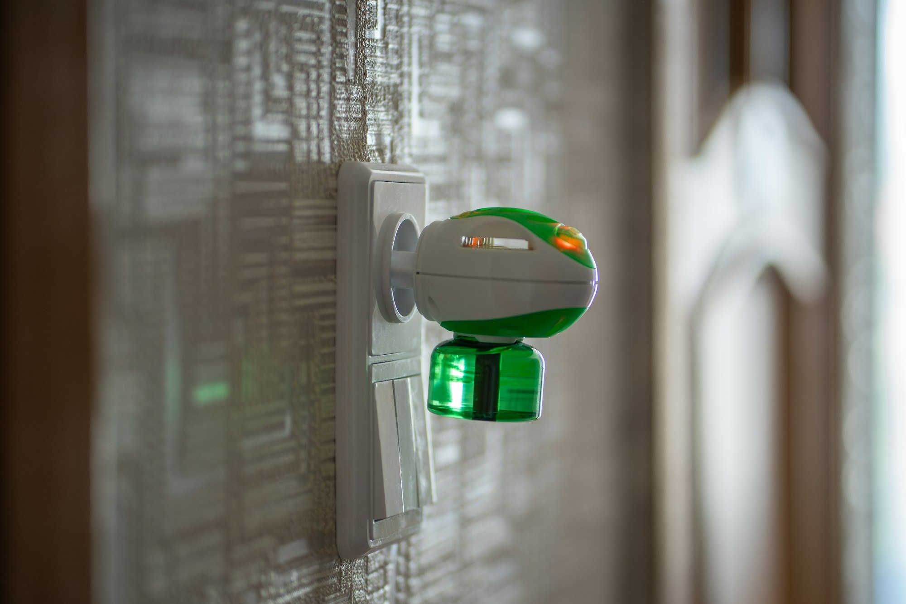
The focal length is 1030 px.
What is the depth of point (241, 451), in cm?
37.3
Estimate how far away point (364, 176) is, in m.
0.403
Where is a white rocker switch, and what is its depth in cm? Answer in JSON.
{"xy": [386, 454], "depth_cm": 40.7}
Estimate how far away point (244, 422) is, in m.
0.374
